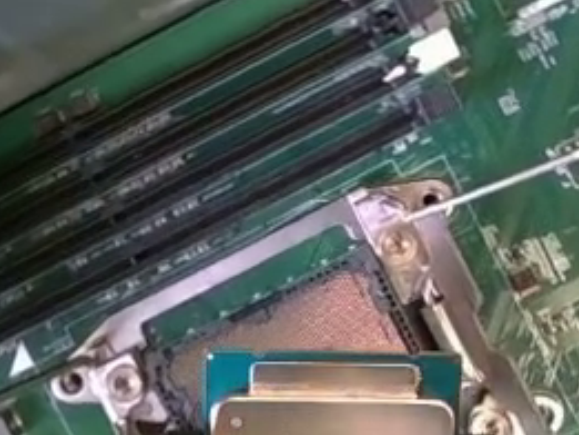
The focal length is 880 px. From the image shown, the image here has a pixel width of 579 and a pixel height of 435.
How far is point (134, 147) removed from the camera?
202 millimetres

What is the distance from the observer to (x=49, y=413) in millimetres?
208

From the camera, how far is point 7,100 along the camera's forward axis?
205mm

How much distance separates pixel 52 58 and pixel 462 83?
0.09m

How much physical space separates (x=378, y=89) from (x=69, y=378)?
100mm

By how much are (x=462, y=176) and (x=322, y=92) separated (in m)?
0.04

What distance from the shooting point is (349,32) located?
0.649ft

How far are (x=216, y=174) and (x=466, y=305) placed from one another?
0.06 meters

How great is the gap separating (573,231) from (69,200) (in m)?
0.12

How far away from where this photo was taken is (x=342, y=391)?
0.14 metres

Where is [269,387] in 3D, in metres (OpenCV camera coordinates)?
(-0.003, 0.028, 0.145)

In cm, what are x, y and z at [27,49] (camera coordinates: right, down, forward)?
(-5.3, -3.4, 17.5)

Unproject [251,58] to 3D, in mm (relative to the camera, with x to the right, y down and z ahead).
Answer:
(-9, -36, 199)

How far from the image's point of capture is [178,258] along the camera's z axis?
8.09 inches

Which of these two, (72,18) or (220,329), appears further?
(220,329)

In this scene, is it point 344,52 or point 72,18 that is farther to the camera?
point 344,52

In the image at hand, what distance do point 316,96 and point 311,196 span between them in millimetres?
23

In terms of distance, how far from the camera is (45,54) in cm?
18.4

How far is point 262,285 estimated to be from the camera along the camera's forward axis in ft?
0.67

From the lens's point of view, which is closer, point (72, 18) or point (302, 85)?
point (72, 18)

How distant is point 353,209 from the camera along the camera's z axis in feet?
0.66
